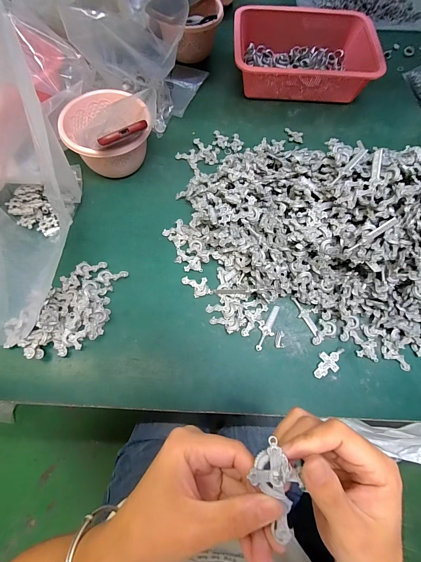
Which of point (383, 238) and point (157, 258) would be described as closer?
point (383, 238)

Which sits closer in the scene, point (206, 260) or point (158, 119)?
point (206, 260)

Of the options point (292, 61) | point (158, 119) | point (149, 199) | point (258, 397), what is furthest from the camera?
point (292, 61)

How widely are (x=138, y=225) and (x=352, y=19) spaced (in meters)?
0.703

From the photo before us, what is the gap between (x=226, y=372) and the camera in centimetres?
39.4

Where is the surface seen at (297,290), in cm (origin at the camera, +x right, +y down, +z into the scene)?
(13.3, 1.5, 42.9)

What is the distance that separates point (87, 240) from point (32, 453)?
92.1 cm

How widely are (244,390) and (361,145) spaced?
55.5 cm

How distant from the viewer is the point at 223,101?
0.627 meters

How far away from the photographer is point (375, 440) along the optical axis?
2.368 ft

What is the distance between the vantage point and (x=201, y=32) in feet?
1.961

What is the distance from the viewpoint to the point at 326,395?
38.7 cm

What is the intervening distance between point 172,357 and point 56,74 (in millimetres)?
557

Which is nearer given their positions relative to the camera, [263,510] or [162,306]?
[263,510]

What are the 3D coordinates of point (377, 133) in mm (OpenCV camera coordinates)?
(366, -323, 617)

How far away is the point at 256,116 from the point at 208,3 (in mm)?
287

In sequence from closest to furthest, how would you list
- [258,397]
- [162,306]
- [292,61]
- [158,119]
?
[258,397] < [162,306] < [158,119] < [292,61]

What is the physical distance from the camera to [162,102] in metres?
0.581

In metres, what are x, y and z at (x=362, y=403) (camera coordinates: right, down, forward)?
(0.209, 0.169, 0.385)

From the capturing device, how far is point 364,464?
0.558ft

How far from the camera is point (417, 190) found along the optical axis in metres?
0.377

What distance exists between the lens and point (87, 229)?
48.0 centimetres

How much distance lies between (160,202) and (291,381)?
1.211 ft
